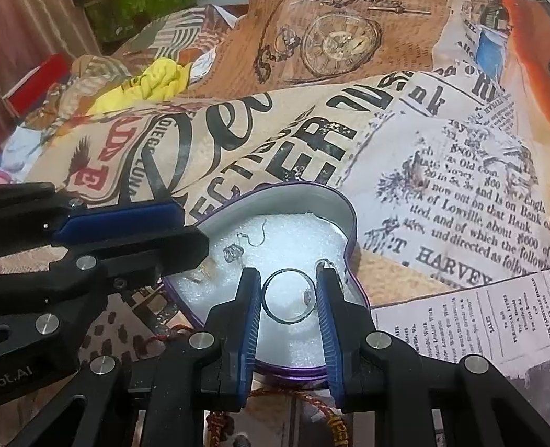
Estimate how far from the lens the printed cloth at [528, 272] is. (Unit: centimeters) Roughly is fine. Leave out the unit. 14
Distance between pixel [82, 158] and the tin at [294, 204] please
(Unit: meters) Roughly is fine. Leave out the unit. 0.25
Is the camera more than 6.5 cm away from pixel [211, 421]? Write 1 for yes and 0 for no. 1
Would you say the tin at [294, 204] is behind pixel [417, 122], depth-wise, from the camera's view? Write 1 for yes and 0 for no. 0
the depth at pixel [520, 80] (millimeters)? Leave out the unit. 329
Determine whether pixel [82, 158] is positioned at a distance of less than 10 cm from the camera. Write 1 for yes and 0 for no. 0
